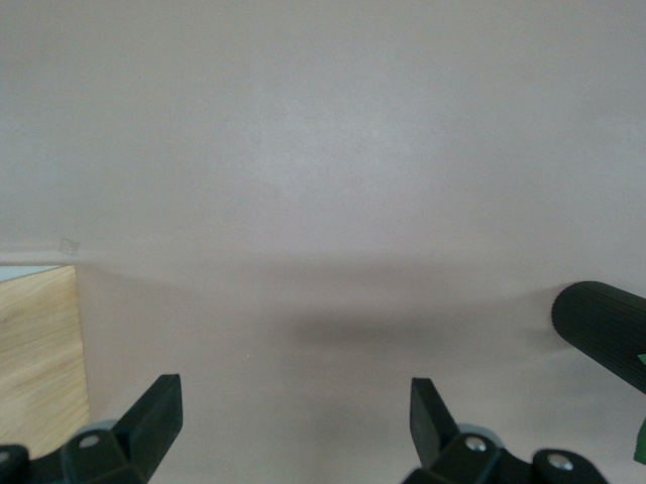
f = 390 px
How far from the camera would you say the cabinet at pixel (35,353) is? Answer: 0.494 metres.
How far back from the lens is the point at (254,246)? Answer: Roughly 0.552 metres from the viewpoint.
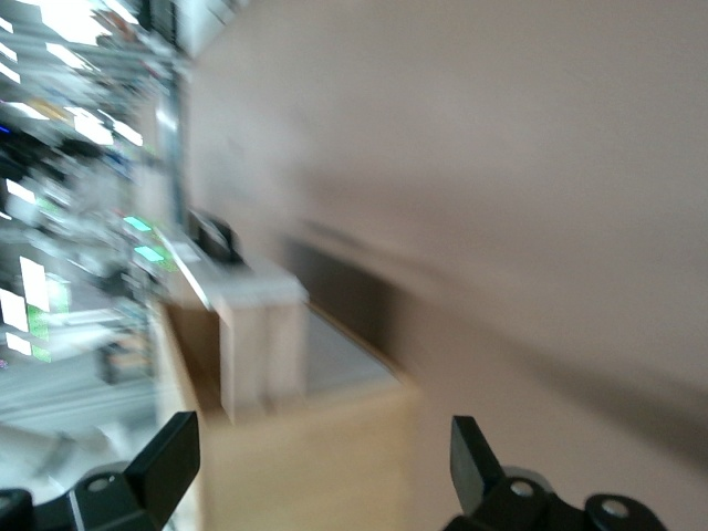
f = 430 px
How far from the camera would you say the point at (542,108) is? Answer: 0.267 metres.
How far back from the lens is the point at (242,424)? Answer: Roughly 0.332 metres from the viewpoint.
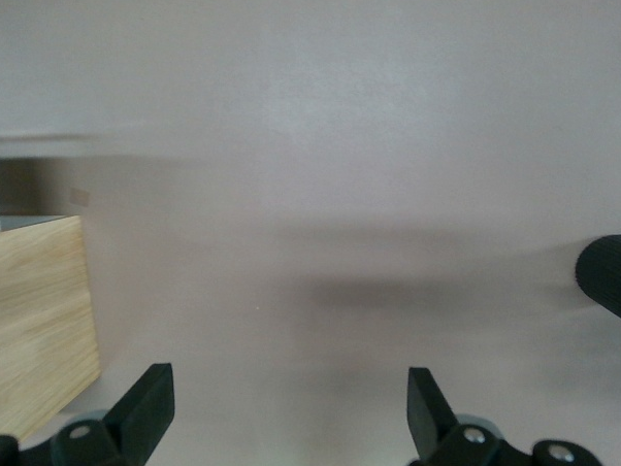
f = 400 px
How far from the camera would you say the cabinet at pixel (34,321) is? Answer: 0.506 metres.
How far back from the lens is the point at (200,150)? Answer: Roughly 0.546 metres from the viewpoint.
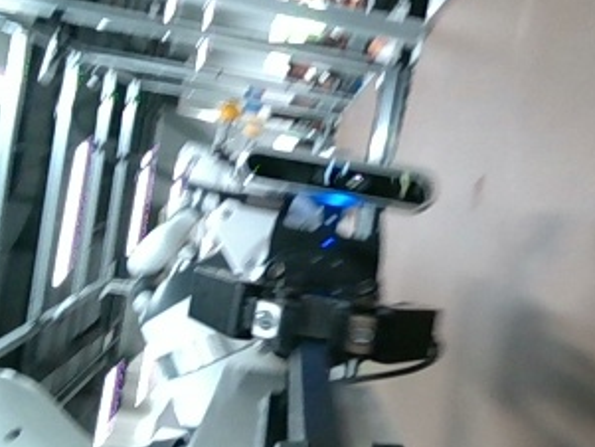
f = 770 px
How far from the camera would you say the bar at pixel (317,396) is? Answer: 0.202 metres.
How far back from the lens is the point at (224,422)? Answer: Roughly 0.288 metres from the viewpoint.
